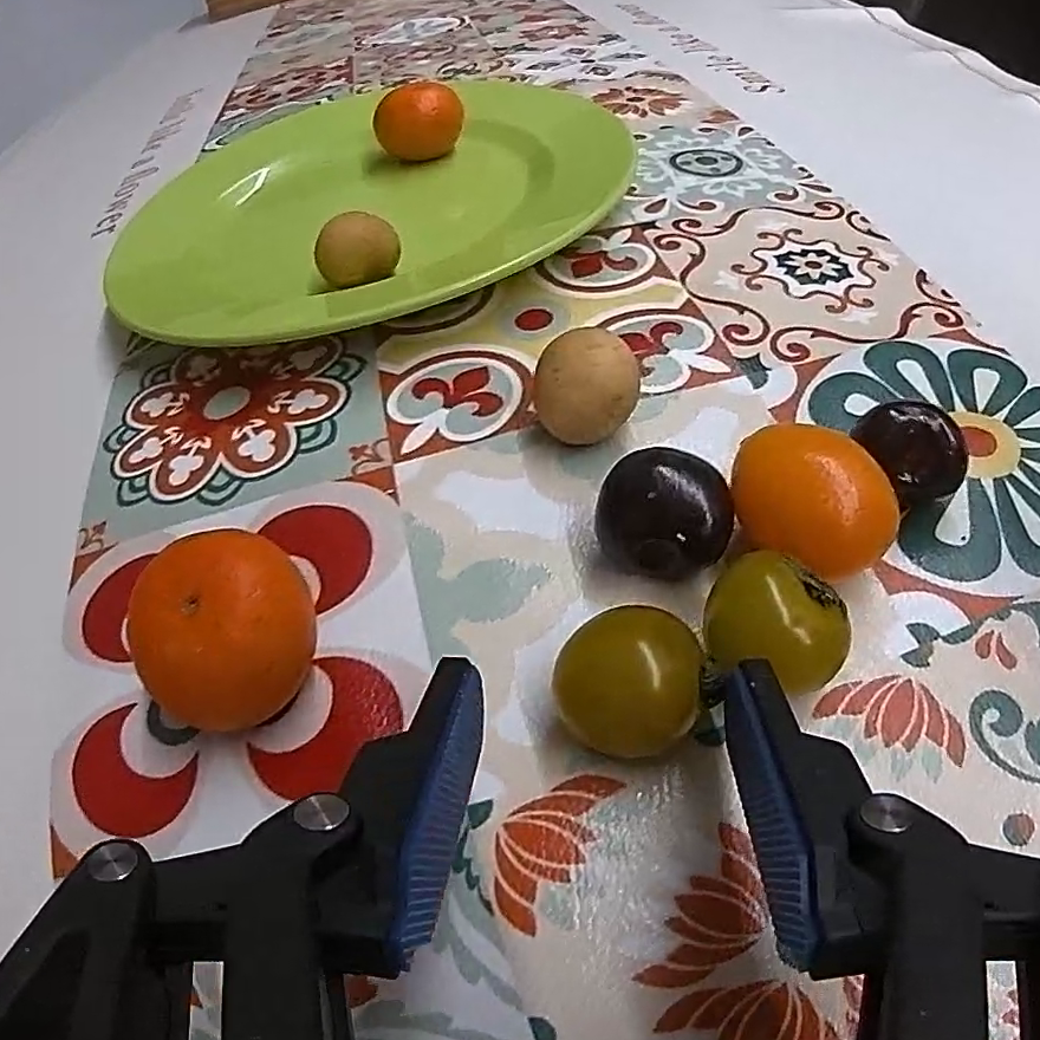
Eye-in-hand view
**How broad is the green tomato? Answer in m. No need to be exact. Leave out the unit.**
0.03

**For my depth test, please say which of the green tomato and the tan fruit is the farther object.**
tan fruit

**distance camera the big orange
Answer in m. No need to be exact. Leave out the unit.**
0.12

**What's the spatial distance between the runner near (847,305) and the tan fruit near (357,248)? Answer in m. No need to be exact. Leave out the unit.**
0.16

